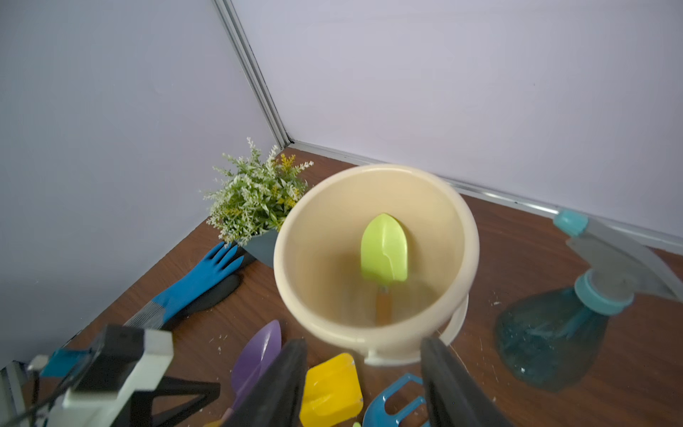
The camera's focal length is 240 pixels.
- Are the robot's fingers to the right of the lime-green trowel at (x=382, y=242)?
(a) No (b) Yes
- a
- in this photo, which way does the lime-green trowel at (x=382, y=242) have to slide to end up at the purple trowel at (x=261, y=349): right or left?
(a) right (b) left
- b
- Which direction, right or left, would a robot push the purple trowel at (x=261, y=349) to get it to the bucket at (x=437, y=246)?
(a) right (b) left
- a
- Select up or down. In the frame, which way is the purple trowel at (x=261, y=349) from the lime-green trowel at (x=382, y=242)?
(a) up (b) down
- b
